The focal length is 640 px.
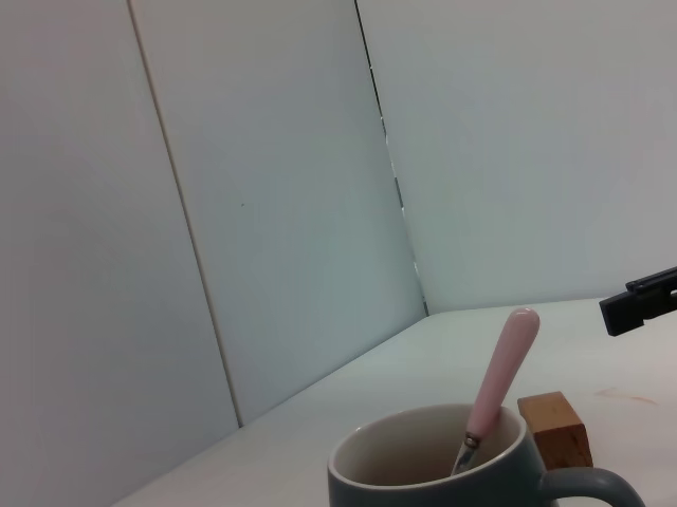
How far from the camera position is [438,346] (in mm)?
716

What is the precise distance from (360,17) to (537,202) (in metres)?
0.333

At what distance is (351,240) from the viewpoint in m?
0.778

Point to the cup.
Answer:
(444, 471)

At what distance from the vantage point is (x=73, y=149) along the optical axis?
0.511m

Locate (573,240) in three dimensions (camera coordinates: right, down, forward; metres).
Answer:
(0.279, -0.019, 0.747)

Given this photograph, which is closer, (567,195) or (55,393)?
(55,393)

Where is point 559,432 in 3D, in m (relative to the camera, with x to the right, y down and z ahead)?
(0.125, 0.098, 0.359)

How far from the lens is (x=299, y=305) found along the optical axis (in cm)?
69.4

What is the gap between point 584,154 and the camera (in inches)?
28.28

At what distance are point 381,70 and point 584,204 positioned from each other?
1.017ft

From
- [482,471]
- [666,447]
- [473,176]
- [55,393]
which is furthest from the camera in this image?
[473,176]

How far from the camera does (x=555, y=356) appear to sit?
586mm

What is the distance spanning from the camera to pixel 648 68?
0.660 meters

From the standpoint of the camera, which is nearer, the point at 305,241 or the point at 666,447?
the point at 666,447

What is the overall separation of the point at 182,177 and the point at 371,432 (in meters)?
0.382

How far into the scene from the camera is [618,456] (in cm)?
37.9

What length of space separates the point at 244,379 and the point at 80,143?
261mm
